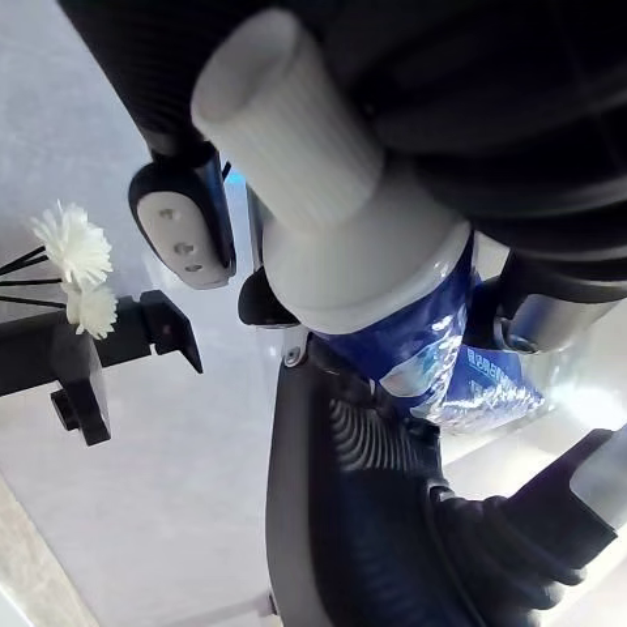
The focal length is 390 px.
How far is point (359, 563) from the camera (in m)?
0.101
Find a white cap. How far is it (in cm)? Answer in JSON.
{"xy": [267, 103], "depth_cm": 5.1}
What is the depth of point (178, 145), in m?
0.079
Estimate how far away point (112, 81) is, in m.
0.065
